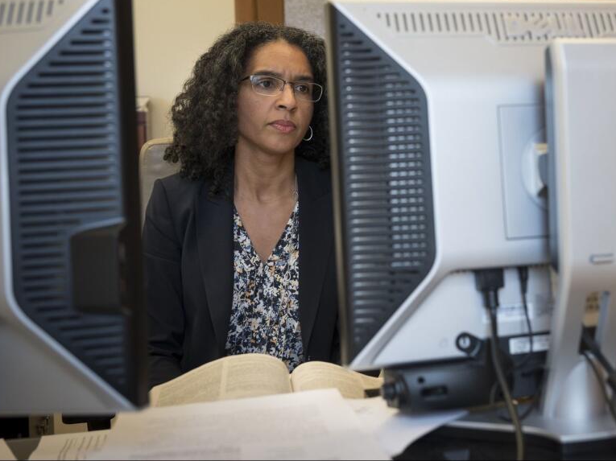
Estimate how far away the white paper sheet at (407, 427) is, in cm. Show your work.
Edges: (347, 400), (463, 417)
Actual span ≈ 13.3 cm
Span in pixels = √((463 − 347)² + (417 − 400)²) = 117 px
Focal length ≈ 890 px
Distance = focal length × actual span ÷ span in pixels = 890 × 13.3 ÷ 117 = 101.2 cm
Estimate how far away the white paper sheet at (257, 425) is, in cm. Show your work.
Edges: (91, 455), (390, 455)
Actual span ≈ 33.0 cm
Span in pixels = 390 − 91 = 299 px
Distance = focal length × actual span ÷ span in pixels = 890 × 33.0 ÷ 299 = 98.2 cm
